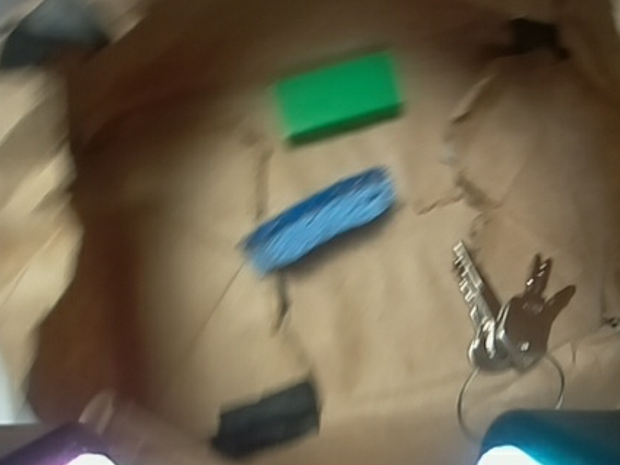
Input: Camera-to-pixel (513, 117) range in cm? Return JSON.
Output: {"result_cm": 25.3}
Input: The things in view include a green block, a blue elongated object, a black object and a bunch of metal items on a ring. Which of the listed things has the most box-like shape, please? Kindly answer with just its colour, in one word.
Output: Green
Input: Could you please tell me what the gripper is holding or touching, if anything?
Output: The gripper doesn't appear to be holding anything.
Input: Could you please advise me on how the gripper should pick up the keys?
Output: Grasp the keys by their flat metal heads or the ring, closing gently so that they don't slip.
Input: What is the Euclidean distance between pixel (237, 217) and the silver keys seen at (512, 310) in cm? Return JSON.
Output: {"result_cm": 14.0}
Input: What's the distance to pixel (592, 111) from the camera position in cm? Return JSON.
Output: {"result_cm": 23.8}
